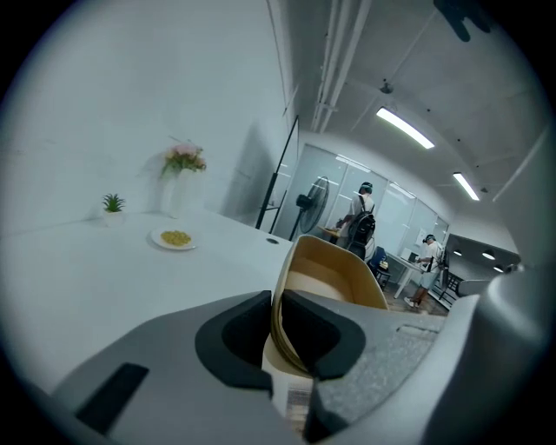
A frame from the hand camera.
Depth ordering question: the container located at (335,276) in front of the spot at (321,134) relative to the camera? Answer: yep
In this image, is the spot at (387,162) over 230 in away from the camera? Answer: nope
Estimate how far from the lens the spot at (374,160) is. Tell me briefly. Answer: The depth of the spot at (374,160) is 2575 mm.
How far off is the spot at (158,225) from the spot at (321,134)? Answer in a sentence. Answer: The vector from the spot at (321,134) to the spot at (158,225) has a length of 3404 mm.
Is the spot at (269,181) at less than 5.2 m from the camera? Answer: yep
